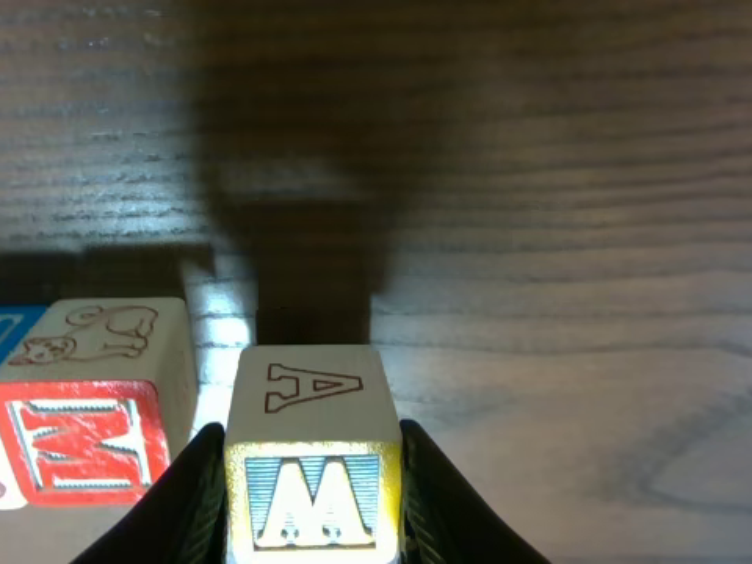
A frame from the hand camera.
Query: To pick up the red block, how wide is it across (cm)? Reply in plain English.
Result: I'd put it at 2.9 cm.
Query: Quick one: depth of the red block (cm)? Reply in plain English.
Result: That's 9.2 cm.
